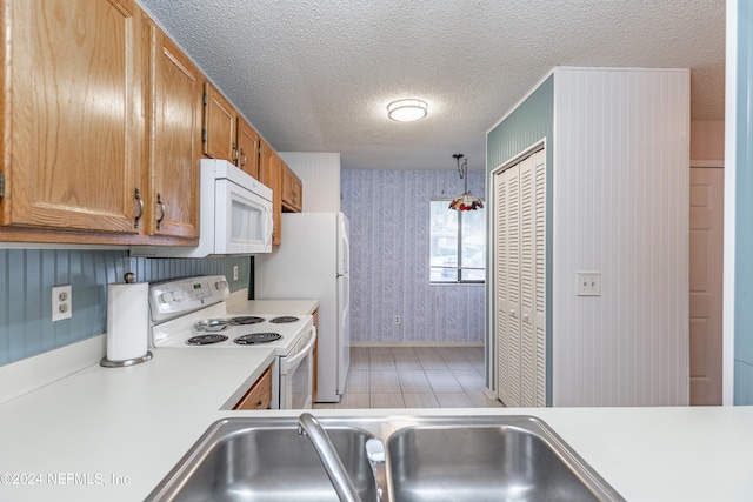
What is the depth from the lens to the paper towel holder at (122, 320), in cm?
138.2
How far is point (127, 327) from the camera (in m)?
1.380
